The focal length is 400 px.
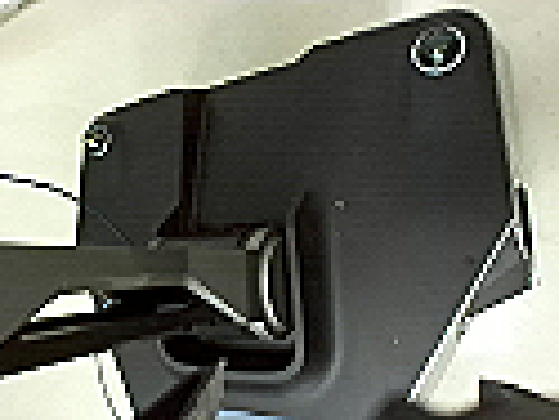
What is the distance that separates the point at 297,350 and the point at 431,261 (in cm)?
16.9

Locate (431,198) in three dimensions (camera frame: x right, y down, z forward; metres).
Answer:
(0.161, -0.012, 0.425)

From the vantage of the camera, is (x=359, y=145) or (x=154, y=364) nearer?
(x=359, y=145)

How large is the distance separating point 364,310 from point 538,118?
454 millimetres

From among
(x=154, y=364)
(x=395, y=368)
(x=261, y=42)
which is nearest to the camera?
(x=395, y=368)

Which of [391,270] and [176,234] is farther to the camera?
[176,234]

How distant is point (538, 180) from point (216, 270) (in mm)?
540

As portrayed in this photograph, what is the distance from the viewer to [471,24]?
0.423 meters

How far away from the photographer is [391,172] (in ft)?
1.458

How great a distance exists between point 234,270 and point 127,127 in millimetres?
383

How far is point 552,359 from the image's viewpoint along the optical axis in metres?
0.617

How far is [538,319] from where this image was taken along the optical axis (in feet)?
2.048

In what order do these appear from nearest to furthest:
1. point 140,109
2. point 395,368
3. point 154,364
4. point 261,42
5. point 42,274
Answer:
point 42,274
point 395,368
point 154,364
point 140,109
point 261,42

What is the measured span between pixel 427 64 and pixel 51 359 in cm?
43.8

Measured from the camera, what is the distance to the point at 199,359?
51.4 cm

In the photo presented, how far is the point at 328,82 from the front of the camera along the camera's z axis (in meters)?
0.489

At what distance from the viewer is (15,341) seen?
0.244m

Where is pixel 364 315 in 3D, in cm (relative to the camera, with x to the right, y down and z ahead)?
(9.1, 11.2, 43.0)

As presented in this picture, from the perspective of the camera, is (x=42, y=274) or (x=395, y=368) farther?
(x=395, y=368)

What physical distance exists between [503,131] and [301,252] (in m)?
0.243

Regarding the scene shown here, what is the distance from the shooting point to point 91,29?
1087 mm

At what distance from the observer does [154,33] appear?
98.6 cm

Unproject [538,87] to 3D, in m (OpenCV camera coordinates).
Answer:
(0.411, -0.195, 0.633)
